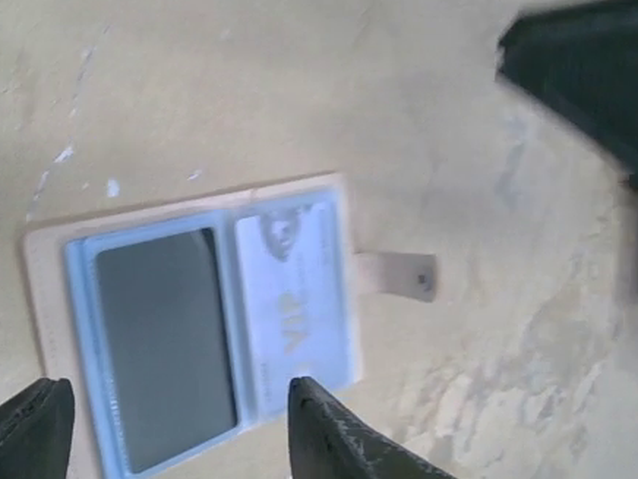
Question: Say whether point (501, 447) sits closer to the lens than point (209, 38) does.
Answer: nope

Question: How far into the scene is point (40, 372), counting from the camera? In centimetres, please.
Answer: I'd estimate 20.5 centimeters.

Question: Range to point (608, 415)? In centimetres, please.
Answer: That's 54.9 centimeters.

